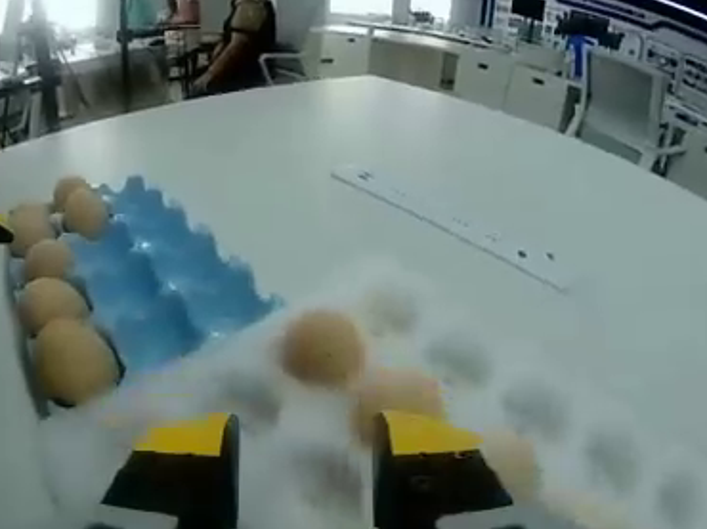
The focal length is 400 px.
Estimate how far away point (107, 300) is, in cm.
22.1
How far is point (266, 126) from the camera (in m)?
0.630
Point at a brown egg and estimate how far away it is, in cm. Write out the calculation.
Location: (323, 346)
Endpoints: (281, 347), (364, 347)
Apparent size = 364 - 281 = 83 px
Physical size ≈ 4.0 cm
Distance from the camera = focal length · physical size / apparent size = 400 · 4.0 / 83 = 19.3 cm
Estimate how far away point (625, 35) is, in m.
4.218
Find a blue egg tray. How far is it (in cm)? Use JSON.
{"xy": [161, 291], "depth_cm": 22.8}
